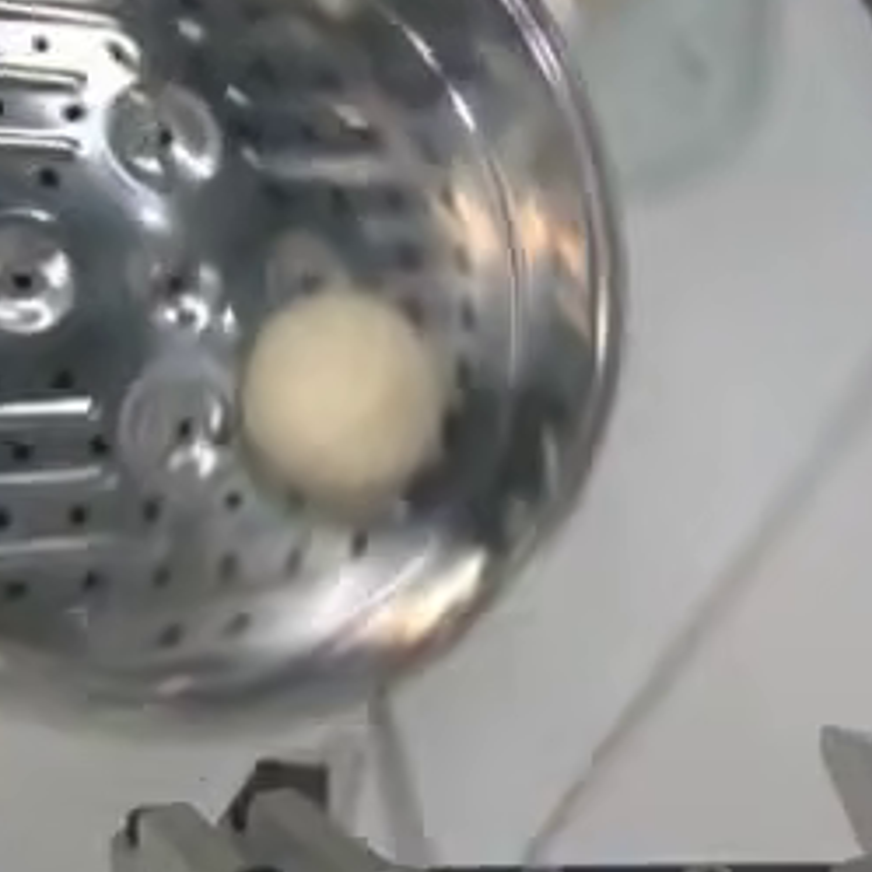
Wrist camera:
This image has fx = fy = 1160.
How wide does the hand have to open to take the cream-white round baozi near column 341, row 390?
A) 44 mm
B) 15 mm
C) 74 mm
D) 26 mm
C) 74 mm

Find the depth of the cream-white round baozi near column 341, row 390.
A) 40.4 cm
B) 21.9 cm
A) 40.4 cm

